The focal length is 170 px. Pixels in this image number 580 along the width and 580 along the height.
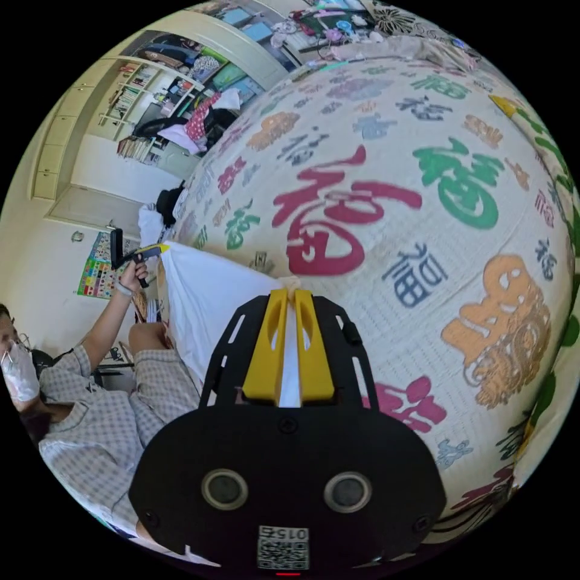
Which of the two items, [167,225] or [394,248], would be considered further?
[167,225]

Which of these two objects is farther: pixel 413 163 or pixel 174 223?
pixel 174 223

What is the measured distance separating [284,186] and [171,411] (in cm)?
64.7

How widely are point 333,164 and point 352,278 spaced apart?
0.206m

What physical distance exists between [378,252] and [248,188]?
0.345 meters

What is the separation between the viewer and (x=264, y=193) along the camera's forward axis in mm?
324

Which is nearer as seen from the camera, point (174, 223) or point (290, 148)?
point (290, 148)

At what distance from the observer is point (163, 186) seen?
1946 millimetres

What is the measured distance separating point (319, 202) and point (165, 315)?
72.1cm

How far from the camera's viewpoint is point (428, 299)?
15.8 centimetres

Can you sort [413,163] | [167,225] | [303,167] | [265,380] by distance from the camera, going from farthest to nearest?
[167,225]
[303,167]
[413,163]
[265,380]

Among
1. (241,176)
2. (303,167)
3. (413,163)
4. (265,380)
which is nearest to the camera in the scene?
(265,380)

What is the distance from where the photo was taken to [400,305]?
0.575 ft

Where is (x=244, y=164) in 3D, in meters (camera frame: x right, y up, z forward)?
(-0.133, 0.379, 0.399)

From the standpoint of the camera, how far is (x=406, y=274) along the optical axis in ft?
0.568

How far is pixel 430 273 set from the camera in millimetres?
158

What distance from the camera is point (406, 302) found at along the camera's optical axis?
172 mm

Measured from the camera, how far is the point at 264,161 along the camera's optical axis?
347mm

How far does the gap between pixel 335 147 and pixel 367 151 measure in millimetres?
68

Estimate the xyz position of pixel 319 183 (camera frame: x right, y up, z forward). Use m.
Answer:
(0.049, 0.187, 0.249)

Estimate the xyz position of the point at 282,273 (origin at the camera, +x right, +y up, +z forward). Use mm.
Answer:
(-13, 34, 270)

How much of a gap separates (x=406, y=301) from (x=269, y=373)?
7.14 inches

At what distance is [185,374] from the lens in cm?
46.0
